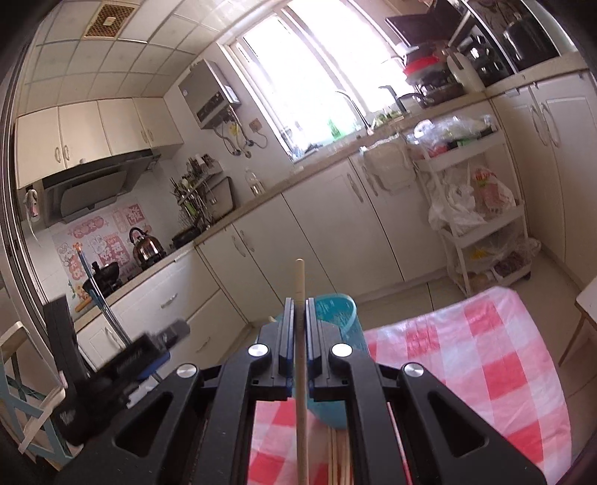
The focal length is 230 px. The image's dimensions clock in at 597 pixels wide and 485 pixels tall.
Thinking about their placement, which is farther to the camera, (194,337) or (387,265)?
(194,337)

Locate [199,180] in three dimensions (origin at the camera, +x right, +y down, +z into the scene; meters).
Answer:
(-0.846, -0.582, 1.730)

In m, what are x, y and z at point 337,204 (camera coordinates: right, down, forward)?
(0.176, -0.211, 1.048)

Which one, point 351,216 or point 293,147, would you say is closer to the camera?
point 351,216

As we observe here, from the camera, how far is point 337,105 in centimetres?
135.7

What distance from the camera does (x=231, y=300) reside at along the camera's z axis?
5.178 feet

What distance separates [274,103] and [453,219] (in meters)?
1.516

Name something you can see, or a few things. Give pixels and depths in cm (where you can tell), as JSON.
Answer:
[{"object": "chair seat", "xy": [590, 299]}, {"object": "single chopstick", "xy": [299, 284]}, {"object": "holder", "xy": [336, 310], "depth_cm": 29.5}]

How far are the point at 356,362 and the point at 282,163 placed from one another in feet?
5.519

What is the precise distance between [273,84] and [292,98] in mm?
217

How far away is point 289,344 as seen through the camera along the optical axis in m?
0.085

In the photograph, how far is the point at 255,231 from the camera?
1268mm

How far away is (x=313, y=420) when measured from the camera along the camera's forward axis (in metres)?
0.283

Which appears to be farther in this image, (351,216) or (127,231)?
(127,231)

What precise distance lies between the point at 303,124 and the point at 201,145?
0.907 metres

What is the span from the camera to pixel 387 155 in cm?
74.6

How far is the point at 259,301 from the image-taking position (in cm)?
149.4

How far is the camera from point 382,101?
49.78 inches
